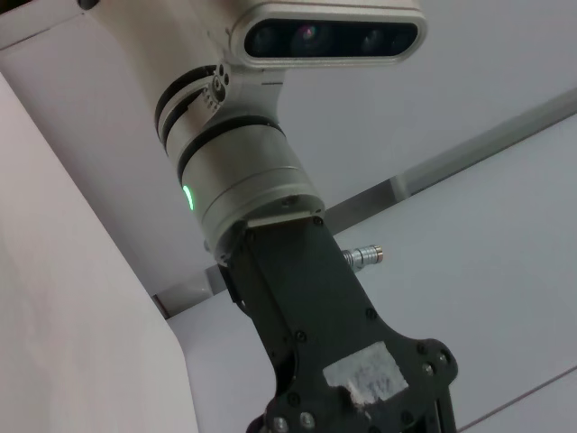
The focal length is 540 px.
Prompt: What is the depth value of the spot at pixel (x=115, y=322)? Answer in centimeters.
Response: About 51.6 centimeters from the camera.

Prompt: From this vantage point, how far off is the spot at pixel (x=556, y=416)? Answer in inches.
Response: Looks like 19.3 inches.

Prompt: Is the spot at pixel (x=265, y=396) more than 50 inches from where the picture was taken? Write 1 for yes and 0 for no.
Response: 0

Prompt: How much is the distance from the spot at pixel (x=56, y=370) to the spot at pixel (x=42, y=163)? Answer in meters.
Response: About 0.252 meters apart.

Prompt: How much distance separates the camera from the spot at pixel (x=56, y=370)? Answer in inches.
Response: I'd say 13.7 inches.

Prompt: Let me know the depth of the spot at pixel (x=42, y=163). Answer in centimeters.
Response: Maybe 53.1 centimeters.

